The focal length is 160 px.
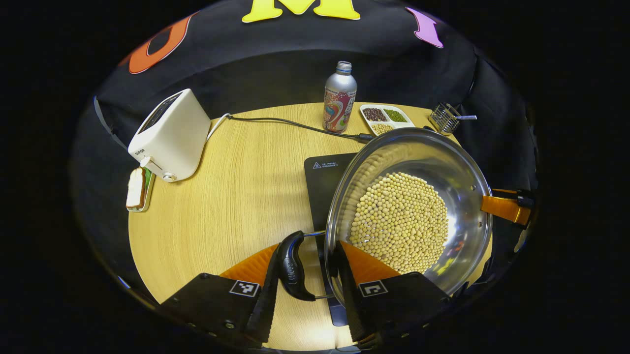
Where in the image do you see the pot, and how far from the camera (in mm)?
[408, 216], 180 mm

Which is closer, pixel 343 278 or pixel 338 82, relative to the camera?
pixel 343 278

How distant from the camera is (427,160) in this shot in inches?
7.20

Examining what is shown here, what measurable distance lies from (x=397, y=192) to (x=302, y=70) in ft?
1.468

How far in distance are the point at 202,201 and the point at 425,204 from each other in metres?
0.406

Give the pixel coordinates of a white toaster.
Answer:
(170, 135)

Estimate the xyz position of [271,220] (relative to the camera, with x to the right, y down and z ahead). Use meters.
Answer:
(-0.072, 0.081, 0.261)

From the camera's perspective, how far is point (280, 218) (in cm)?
26.3

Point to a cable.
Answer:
(364,137)

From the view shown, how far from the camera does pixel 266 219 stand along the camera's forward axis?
26.1 cm

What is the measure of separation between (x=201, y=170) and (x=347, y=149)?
34.6 cm

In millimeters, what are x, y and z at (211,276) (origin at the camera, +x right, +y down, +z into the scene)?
(-62, 67, 63)

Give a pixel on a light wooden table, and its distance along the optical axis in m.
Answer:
(236, 196), 0.279 m

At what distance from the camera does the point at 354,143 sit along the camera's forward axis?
343 mm

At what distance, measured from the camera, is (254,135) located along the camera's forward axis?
0.356 meters

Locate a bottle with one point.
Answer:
(340, 103)

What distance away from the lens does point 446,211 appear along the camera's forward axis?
18.2 centimetres

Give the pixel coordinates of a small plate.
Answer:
[149, 188]

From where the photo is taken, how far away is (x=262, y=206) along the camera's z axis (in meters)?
0.272

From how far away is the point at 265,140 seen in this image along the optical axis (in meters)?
0.348

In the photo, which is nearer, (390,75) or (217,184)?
(217,184)

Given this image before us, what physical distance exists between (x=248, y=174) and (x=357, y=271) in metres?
0.283
